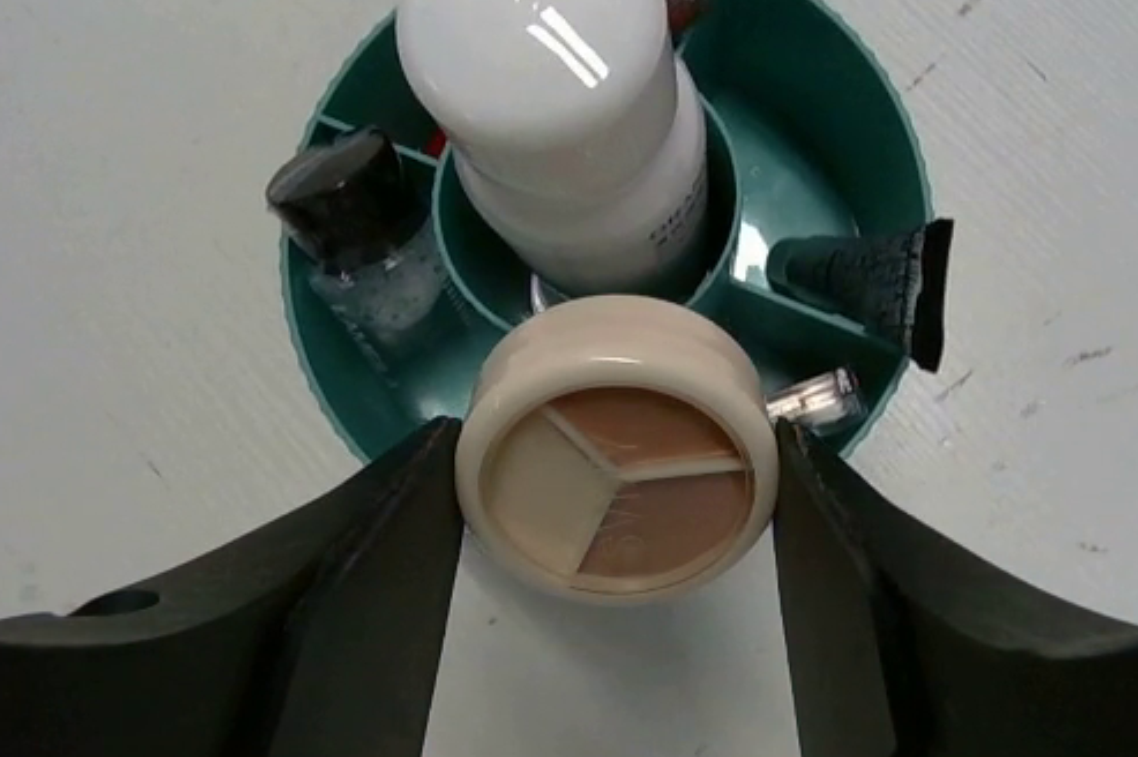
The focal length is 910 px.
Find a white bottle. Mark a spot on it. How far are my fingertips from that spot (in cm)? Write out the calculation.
Where the fingertips would meet: pixel (620, 444), depth ~ 14.9 cm
White bottle: pixel (532, 19), depth ~ 11.2 cm
Ahead = object depth - fingertip depth = 11.2 - 14.9 = -3.7 cm
Right of the fingertips ~ -0.9 cm
Down from the fingertips ~ -5.7 cm
Total distance = sqrt(ahead**2 + right**2 + down**2) = sqrt((-3.7)**2 + (-0.9)**2 + (-5.7)**2) = 6.9 cm
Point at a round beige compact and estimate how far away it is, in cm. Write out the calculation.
Position in the image: (619, 444)
Edges: (458, 448), (774, 448)
Size in the image = 774 - 458 = 316 px
True size ~ 4.6 cm
Distance = focal length * true size / size in the image = 910 * 4.6 / 316 = 13.2 cm
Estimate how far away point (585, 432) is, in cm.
13.7
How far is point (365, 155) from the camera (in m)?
0.195
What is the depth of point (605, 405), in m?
0.135
